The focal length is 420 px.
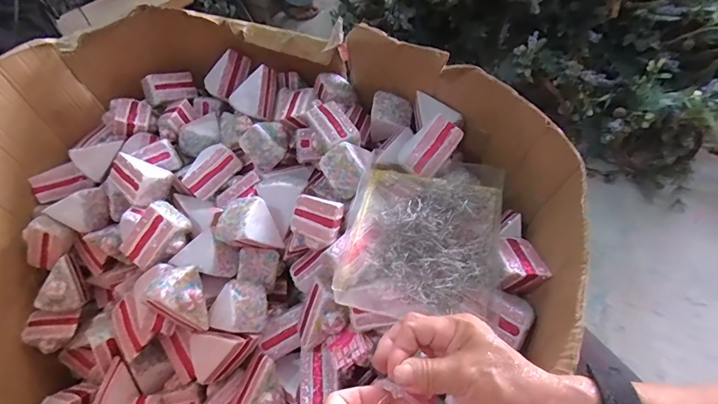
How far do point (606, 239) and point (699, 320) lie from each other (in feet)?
0.915

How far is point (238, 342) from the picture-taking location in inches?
20.11

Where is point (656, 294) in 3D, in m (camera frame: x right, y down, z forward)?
(0.760, 0.236, 1.063)

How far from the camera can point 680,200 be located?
120.0 centimetres

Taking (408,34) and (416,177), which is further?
(408,34)

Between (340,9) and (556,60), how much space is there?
0.765m

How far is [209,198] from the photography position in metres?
0.683

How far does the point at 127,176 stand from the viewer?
63.9cm

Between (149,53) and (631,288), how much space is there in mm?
1221

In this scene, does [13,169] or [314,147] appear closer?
[314,147]

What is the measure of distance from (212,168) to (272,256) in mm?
183

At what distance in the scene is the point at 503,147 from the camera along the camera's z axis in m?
0.580

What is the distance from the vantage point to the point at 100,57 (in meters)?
0.748

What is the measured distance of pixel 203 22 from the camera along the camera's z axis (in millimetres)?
719

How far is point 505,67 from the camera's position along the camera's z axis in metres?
1.244

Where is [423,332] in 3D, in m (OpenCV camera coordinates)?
(0.047, 0.095, 0.304)

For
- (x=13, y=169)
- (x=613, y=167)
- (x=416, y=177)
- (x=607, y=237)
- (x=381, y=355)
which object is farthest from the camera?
(x=613, y=167)

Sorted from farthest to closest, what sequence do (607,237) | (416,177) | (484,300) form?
(607,237) → (416,177) → (484,300)

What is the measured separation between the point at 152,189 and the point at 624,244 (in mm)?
1150

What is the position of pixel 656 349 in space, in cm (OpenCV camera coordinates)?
(69.4, 34.3, 97.2)

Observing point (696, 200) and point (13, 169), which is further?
point (696, 200)

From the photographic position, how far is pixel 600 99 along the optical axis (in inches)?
48.37

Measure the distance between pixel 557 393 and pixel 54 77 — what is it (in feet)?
2.945
